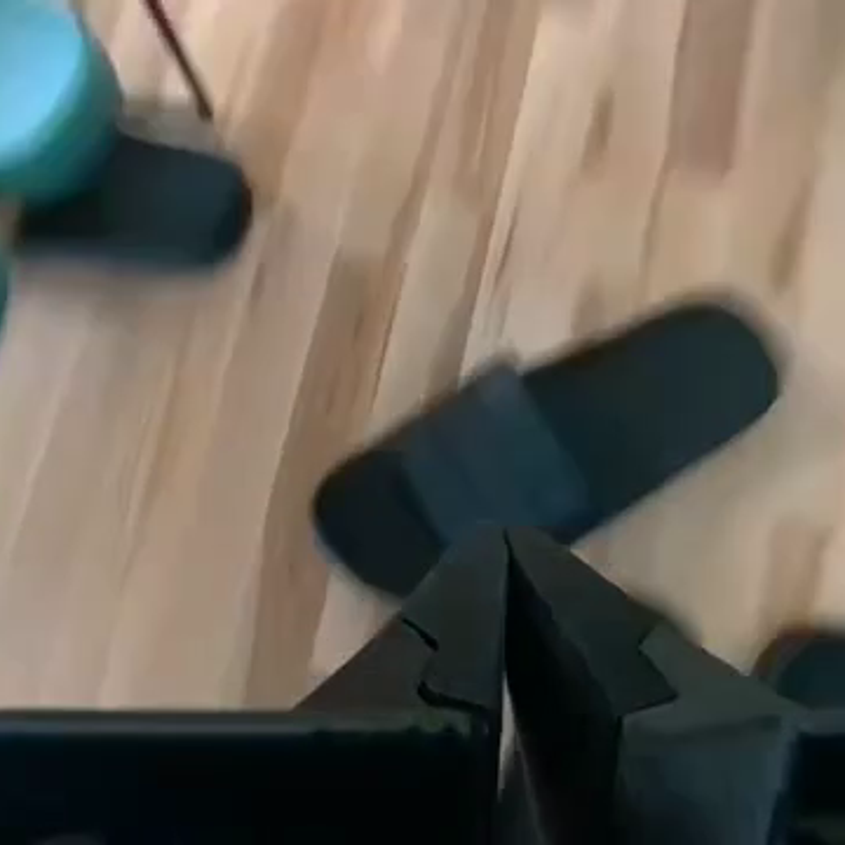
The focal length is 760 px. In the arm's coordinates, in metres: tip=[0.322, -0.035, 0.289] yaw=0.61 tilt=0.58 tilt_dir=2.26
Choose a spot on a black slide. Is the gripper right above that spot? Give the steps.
Black slide: at (541, 449)
Spot straight below the gripper: (496, 598)
Error right in the image ≈ 0.022 m
Error up in the image ≈ 0.068 m
Image right, in the arm's axes = (cos(yaw), sin(yaw)) = (cos(0.61), sin(0.61)) = (0.820, 0.573)
Image up, in the arm's axes = (-sin(yaw), cos(yaw)) = (-0.573, 0.820)
Move = error right × image right + error up × image up = 0.022 × (0.820, 0.573) + 0.068 × (-0.573, 0.820) = (-0.021, 0.068) m
Target = tip + move = (0.322, -0.035) + (-0.021, 0.068) = (0.301, 0.033) m
Length of the move = √((-0.021)² + 0.068²) = 0.071 m
Lined up (within 0.02 m)? 0.071 ≥ 0.02, so no
